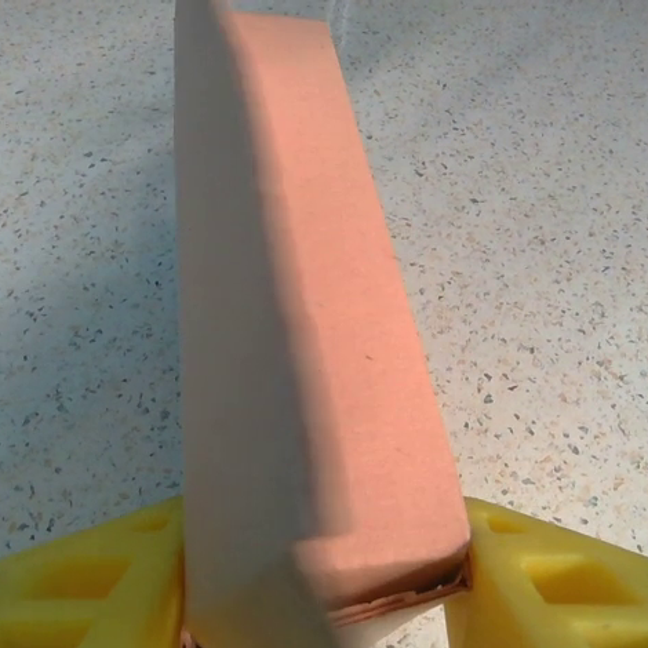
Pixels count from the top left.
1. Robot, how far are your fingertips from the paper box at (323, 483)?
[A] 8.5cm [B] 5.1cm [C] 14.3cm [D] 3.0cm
[D]
